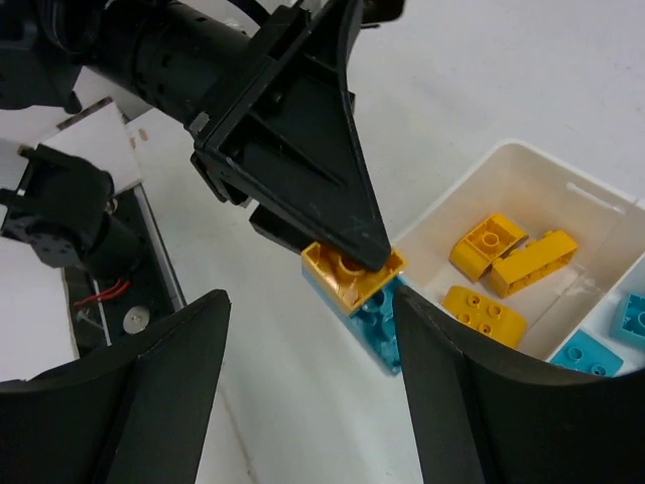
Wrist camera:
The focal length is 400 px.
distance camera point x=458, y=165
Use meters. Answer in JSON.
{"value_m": 0.406}
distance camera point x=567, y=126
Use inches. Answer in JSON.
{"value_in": 15.6}
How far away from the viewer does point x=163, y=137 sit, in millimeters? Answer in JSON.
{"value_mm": 546}
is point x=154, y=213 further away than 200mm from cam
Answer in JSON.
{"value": true}
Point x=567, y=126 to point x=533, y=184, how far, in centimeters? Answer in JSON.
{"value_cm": 14.0}
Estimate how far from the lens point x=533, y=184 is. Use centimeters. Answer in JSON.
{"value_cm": 30.9}
